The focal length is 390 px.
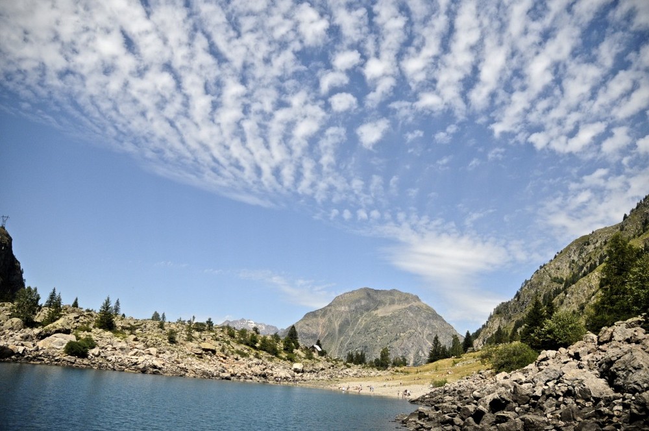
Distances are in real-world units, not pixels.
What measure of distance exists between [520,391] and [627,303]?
38.4m

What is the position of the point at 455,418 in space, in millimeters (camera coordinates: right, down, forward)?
(16253, 25206, 48375)

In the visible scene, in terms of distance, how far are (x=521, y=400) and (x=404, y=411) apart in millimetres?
40482

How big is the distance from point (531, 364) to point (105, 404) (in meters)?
61.5

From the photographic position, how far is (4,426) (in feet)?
103

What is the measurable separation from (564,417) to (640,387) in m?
6.69

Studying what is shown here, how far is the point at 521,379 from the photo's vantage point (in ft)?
166

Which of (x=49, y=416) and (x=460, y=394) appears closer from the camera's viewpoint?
(x=49, y=416)

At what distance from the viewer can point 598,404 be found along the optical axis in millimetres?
35125

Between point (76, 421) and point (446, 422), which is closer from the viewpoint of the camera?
point (76, 421)

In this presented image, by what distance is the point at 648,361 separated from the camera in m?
35.1

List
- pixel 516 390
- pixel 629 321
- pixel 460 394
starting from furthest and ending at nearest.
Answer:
pixel 460 394 → pixel 629 321 → pixel 516 390

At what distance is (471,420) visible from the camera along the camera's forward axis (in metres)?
45.4

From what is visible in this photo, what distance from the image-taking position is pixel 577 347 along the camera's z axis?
177 feet

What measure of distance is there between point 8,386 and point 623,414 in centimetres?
6737

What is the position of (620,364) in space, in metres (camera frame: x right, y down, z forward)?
(27.83, 13.99, 36.56)

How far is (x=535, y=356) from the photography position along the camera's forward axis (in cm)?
7956

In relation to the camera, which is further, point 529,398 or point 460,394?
point 460,394

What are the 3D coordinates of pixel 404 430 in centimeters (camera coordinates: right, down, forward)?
(1091, 2943, 5341)

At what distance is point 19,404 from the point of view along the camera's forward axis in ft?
132

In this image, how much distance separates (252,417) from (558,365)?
4103 cm

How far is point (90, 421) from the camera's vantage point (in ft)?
126

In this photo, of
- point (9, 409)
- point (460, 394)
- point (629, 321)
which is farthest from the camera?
point (460, 394)
